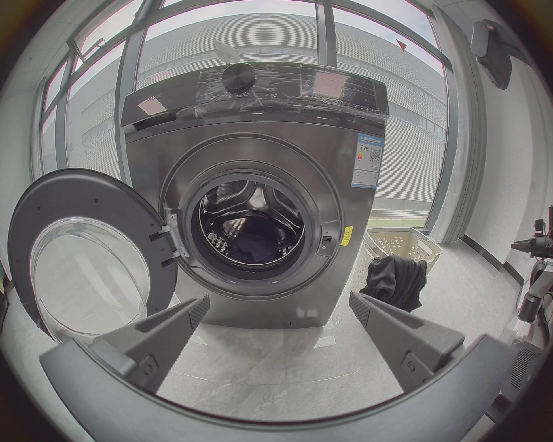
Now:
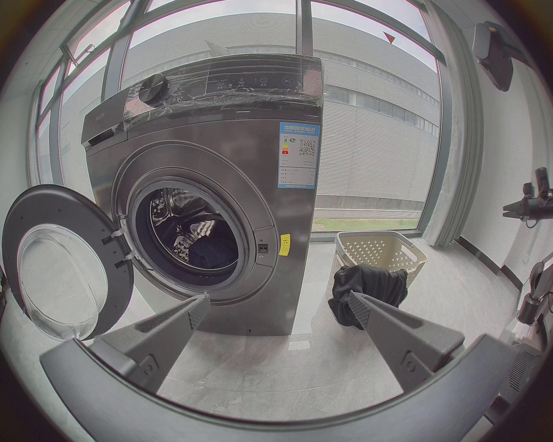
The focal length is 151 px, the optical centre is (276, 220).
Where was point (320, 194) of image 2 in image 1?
hidden
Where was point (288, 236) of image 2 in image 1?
[351, 228]
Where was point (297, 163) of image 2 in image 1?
[367, 167]
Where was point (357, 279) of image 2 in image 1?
[390, 267]
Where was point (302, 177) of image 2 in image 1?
[369, 179]
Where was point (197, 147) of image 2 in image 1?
[285, 144]
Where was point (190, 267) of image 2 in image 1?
[237, 263]
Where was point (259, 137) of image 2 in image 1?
[342, 143]
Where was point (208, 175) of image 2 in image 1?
[291, 171]
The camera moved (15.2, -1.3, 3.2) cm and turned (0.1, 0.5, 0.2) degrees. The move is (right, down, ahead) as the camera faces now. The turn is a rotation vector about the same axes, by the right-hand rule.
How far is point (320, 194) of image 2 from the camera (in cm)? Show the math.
Match in image 1: hidden, so can't triangulate
Depth ≈ 111.8 cm
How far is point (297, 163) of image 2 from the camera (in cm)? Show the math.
Match in image 1: (367, 167)
Lens distortion: too large to triangulate
Depth ≈ 24.6 cm
